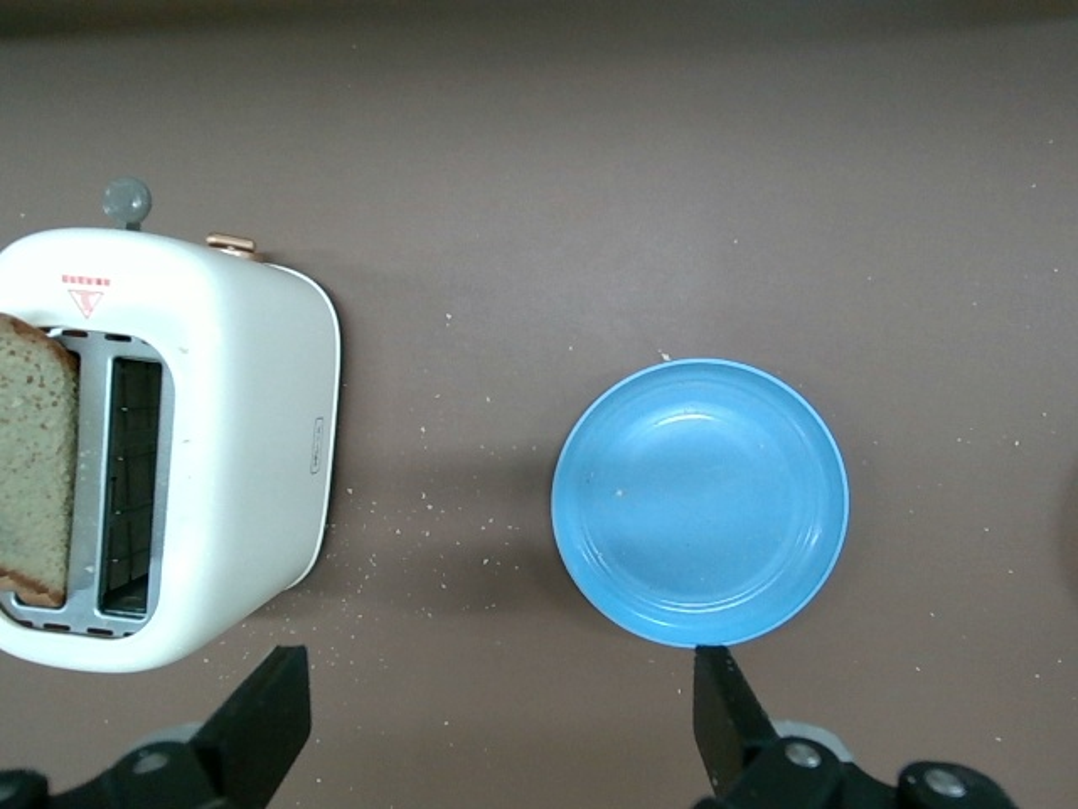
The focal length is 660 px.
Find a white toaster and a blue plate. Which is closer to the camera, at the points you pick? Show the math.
White toaster: at (208, 349), depth ≈ 31.0 cm
Blue plate: at (701, 504), depth ≈ 45.6 cm
Comparison: 31.0 < 45.6
Closer: white toaster
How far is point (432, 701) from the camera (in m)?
0.48
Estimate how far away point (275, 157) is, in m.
0.46
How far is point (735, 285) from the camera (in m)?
0.45
